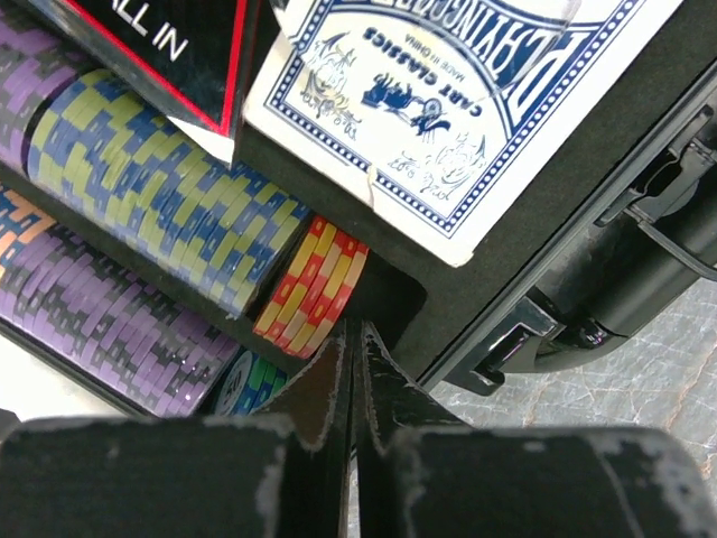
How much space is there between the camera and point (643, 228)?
139mm

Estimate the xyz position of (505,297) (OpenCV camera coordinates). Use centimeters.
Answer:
(3.9, 0.8, 12.8)

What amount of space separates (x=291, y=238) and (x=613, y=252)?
11.4 centimetres

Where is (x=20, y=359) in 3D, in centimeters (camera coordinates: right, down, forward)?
(-13.5, 3.6, 19.3)

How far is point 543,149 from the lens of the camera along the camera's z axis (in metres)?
0.106

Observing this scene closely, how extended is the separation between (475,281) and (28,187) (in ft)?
0.441

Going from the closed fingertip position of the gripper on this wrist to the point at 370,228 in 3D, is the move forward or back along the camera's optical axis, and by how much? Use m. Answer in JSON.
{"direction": "back", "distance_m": 0.021}

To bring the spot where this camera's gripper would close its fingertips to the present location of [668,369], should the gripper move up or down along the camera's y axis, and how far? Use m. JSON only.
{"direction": "down", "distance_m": 0.019}

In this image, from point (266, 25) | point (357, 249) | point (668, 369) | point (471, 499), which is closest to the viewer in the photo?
point (471, 499)

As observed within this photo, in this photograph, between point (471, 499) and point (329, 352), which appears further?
point (329, 352)

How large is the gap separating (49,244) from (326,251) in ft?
0.279

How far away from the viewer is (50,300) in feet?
0.461

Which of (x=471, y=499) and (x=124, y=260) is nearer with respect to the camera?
(x=471, y=499)

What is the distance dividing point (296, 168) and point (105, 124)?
0.155 feet

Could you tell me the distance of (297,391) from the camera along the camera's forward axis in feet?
0.293

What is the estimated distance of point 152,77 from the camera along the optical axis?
112 millimetres

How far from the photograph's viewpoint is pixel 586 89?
10.0 centimetres

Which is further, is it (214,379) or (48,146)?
(214,379)

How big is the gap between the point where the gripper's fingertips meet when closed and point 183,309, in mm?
54

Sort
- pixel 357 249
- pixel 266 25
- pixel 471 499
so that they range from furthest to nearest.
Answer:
pixel 357 249, pixel 266 25, pixel 471 499

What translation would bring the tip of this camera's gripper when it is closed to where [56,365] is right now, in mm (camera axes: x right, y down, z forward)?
(-106, 15, 23)

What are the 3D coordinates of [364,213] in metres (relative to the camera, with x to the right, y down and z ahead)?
(0.002, -0.014, 0.127)

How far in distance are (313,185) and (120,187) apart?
0.047 metres

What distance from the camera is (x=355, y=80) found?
4.14 inches

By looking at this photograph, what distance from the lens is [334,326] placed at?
0.131 m

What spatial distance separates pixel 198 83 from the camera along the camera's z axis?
0.113 meters

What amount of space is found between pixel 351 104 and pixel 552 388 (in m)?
0.145
